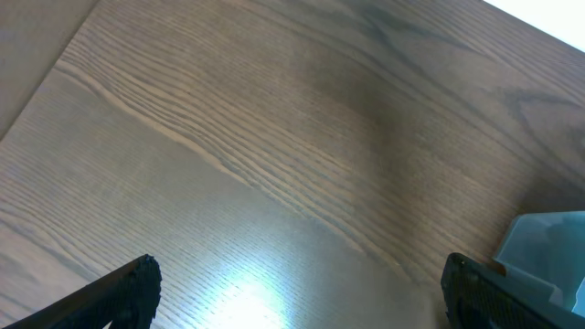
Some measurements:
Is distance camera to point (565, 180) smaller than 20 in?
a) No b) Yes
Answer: b
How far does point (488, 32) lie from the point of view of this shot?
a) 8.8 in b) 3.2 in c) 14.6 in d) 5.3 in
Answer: c
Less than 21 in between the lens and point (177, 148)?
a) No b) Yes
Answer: b
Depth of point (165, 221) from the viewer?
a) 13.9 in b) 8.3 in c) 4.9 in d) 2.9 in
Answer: a
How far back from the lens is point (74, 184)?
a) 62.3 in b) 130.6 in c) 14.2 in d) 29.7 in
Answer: c
